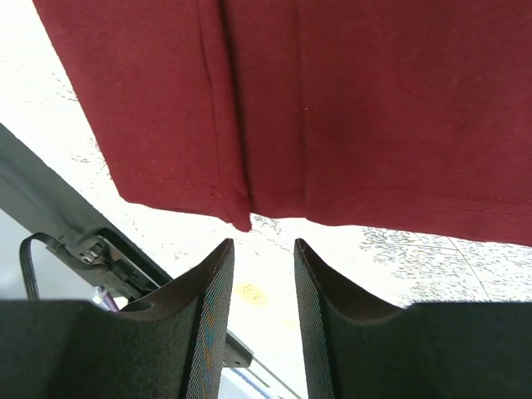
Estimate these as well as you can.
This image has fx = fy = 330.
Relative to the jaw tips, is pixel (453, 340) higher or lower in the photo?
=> lower
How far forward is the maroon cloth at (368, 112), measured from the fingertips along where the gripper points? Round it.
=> 3 cm
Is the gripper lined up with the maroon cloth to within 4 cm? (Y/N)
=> N
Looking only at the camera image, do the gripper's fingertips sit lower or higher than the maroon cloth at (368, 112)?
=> lower
